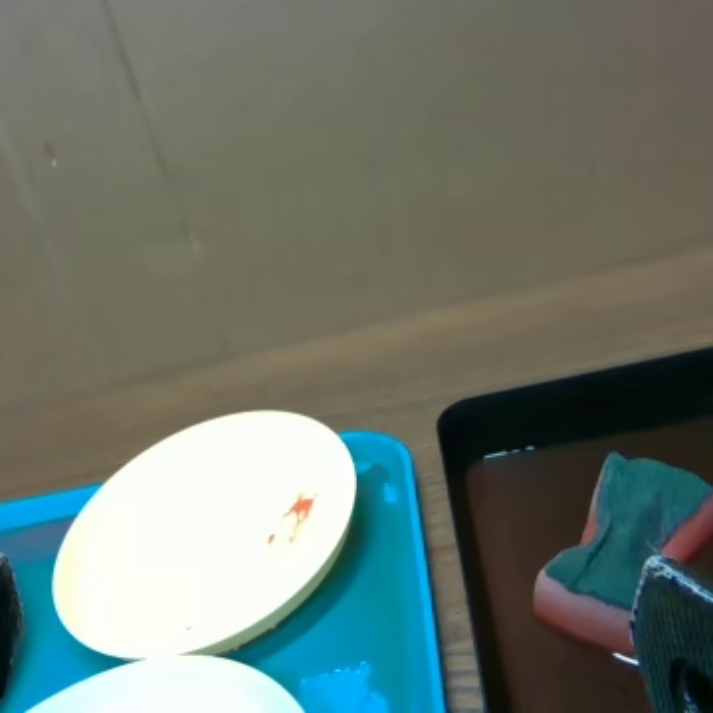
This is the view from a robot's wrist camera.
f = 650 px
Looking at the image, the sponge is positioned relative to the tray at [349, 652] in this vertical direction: up.
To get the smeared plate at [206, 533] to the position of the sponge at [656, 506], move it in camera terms 22 centimetres right, 4 centimetres up and 11 centimetres back.
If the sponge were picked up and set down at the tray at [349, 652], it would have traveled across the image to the left.
